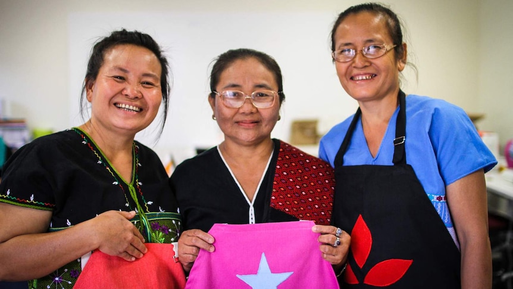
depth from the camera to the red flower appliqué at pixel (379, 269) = 0.957 meters.
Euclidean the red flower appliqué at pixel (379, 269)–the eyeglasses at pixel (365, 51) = 0.447 meters.
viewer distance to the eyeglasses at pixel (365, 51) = 1.018 meters.
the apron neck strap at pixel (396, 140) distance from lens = 0.969 meters.
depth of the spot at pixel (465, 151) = 0.904 meters.
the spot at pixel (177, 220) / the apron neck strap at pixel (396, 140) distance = 0.486 meters.
